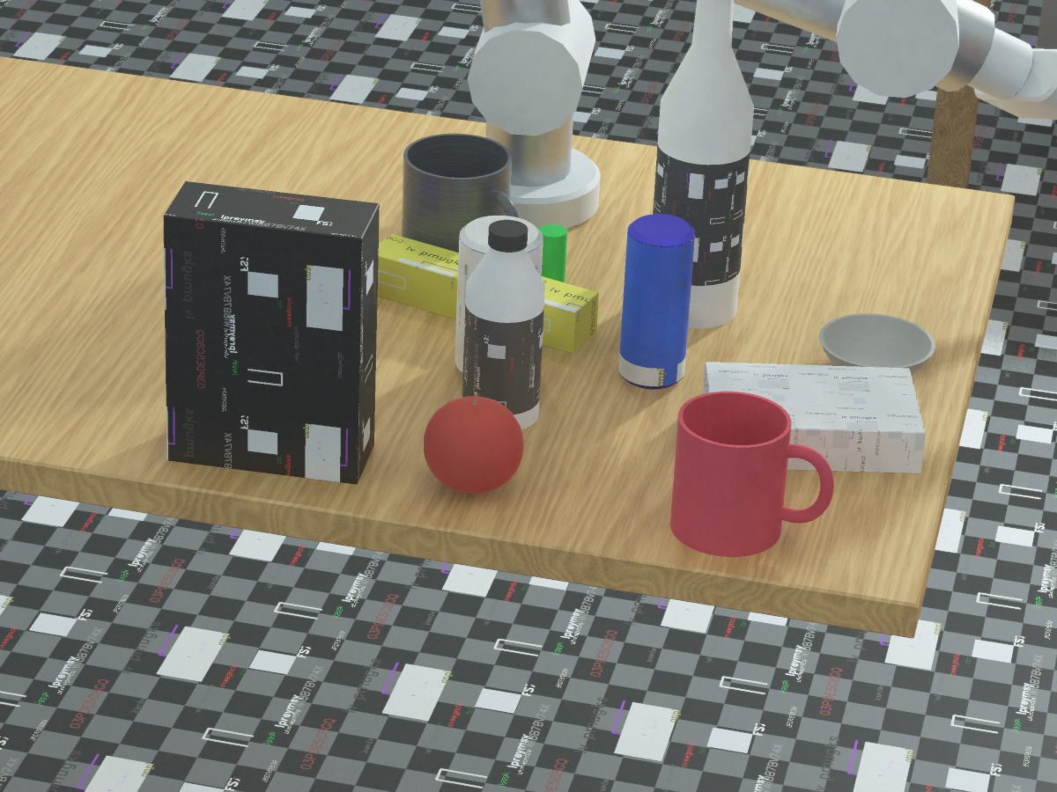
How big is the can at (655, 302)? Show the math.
Actual size ≈ 14.1 cm
Endpoints: (650, 388), (662, 214)
Size in pixels = √((662 - 650)² + (388 - 214)²) = 174 px
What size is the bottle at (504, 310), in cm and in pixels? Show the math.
Actual size ≈ 14.4 cm
Endpoints: (500, 403), (508, 220)
Size in pixels = √((508 - 500)² + (403 - 220)²) = 183 px
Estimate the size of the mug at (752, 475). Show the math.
Actual size ≈ 11.6 cm
Endpoints: (674, 469), (834, 482)
Size in pixels = √((834 - 674)² + (482 - 469)²) = 161 px
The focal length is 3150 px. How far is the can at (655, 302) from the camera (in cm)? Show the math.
Distance = focal length · actual size / size in pixels = 3150 · 14.1 / 174 = 255.3 cm
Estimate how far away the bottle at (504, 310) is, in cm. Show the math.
Distance = focal length · actual size / size in pixels = 3150 · 14.4 / 183 = 247.9 cm
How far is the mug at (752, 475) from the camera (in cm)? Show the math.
Distance = focal length · actual size / size in pixels = 3150 · 11.6 / 161 = 227.0 cm
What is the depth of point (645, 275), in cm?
246.3
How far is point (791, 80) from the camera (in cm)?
475.1
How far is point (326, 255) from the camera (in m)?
2.276
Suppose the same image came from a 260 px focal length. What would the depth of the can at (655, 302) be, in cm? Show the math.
Distance = focal length · actual size / size in pixels = 260 · 14.1 / 174 = 21.1 cm
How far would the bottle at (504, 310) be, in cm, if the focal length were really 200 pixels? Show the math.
Distance = focal length · actual size / size in pixels = 200 · 14.4 / 183 = 15.7 cm
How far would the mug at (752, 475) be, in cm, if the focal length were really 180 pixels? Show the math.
Distance = focal length · actual size / size in pixels = 180 · 11.6 / 161 = 13.0 cm
